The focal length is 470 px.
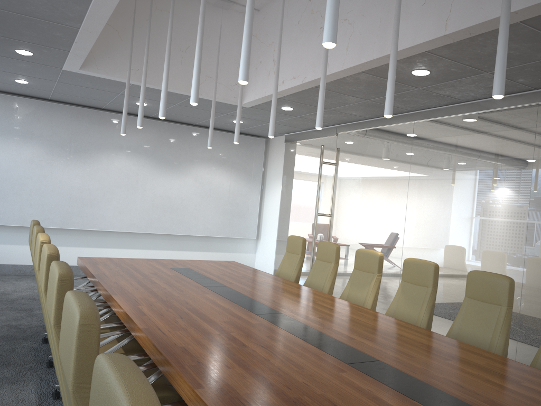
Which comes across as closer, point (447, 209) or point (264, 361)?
point (264, 361)

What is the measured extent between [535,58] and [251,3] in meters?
3.11

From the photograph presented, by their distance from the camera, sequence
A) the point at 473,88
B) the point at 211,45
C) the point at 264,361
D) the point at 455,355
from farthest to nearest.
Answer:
the point at 211,45 > the point at 473,88 > the point at 455,355 > the point at 264,361

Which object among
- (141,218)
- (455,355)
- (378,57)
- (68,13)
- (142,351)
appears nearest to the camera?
(455,355)

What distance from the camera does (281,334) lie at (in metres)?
3.37

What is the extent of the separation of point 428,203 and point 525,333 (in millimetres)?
2230

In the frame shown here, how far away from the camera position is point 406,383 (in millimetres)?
2607

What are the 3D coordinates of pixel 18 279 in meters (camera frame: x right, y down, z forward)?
(-4.71, 1.44, 8.75)

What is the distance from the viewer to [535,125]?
567 centimetres

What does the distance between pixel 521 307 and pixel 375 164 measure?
3.37m

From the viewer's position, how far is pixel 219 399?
7.07ft

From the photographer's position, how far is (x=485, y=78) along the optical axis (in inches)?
213

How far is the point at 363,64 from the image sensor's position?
5.28 meters

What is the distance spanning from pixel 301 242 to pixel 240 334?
355cm

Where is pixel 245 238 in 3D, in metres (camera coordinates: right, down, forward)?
(-0.60, 0.86, 11.41)

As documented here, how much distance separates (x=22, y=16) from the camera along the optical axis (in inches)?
189

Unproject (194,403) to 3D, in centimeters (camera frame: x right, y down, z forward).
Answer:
(-36, 95, 223)

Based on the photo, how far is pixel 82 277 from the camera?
574 centimetres

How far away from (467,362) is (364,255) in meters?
2.46

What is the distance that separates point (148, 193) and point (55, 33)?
208 inches

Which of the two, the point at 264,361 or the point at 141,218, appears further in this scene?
the point at 141,218

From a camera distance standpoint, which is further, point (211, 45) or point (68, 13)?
point (211, 45)

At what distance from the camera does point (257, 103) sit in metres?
7.80
